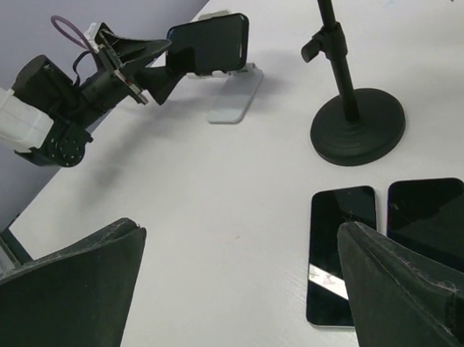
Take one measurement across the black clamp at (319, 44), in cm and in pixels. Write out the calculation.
Real size ~ 4.4 cm
Edge pixels: (302, 49), (345, 38)
Apparent size = sqrt((345 - 302)**2 + (49 - 38)**2) = 44 px
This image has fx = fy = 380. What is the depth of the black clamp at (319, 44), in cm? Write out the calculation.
Distance = focal length * real size / apparent size = 380 * 4.4 / 44 = 38.0 cm
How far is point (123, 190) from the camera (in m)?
0.603
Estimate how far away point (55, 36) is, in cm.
71.4
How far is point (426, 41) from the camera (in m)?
0.495
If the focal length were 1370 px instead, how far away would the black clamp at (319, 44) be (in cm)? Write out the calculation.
Distance = focal length * real size / apparent size = 1370 * 4.4 / 44 = 137.0 cm
